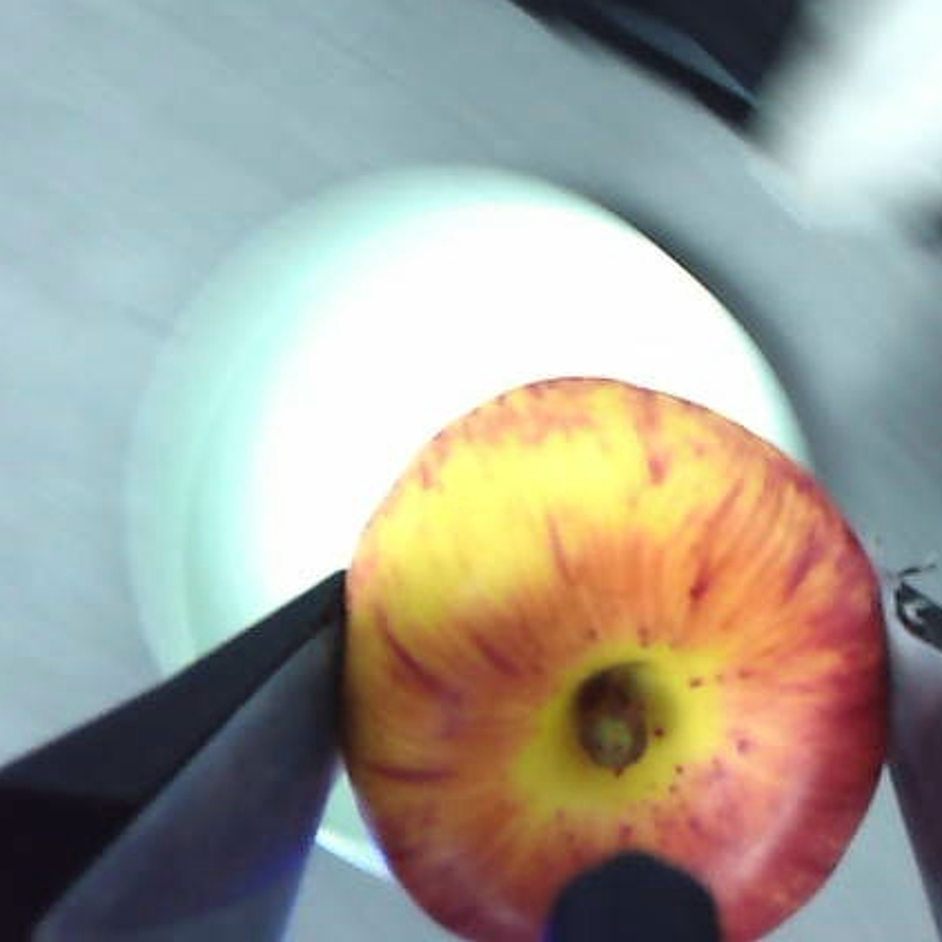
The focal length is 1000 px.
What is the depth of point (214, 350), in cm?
34.6
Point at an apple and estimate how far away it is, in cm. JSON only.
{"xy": [615, 653], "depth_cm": 10.6}
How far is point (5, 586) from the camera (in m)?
0.343
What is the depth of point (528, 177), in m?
0.337
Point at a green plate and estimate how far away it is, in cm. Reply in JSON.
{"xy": [448, 386], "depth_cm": 33.0}
